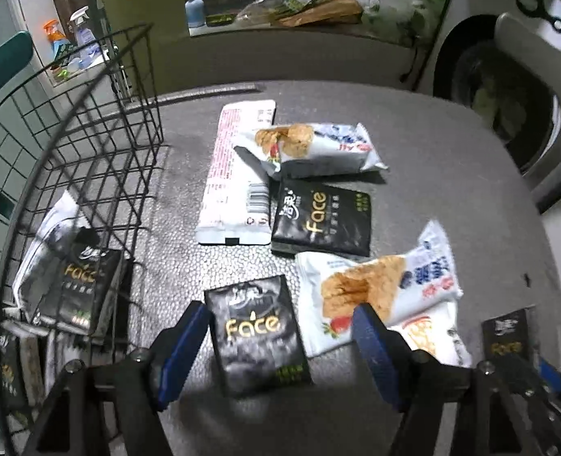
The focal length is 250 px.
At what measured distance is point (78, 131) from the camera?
0.748 ft

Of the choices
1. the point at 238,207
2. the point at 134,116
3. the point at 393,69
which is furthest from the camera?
the point at 393,69

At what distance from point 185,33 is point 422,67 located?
786 millimetres

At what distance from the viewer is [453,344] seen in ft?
0.400

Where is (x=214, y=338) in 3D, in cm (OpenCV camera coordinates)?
(-3.5, 5.8, 11.9)

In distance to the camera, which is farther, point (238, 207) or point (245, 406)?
point (238, 207)

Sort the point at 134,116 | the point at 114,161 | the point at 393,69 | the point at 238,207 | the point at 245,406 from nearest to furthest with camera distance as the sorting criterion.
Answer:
the point at 245,406 → the point at 238,207 → the point at 114,161 → the point at 134,116 → the point at 393,69

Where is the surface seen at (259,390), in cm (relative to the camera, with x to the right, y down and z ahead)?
(-1.1, 8.5, 11.0)

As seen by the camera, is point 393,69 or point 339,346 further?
point 393,69

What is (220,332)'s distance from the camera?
121mm

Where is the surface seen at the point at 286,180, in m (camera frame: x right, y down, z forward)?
(0.004, -0.031, 0.164)

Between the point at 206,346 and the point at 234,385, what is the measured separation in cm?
3.5

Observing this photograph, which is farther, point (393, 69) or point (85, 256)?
point (393, 69)

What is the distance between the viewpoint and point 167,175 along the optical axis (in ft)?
0.632

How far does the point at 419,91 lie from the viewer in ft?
2.326

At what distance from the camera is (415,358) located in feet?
0.228

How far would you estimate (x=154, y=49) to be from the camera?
52.4 centimetres

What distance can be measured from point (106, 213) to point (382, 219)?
0.225m

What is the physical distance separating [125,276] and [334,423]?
172mm

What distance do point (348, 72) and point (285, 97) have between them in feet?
2.114

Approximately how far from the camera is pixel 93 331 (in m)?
0.101

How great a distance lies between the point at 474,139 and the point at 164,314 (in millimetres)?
386

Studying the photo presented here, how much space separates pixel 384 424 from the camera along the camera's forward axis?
0.113 m
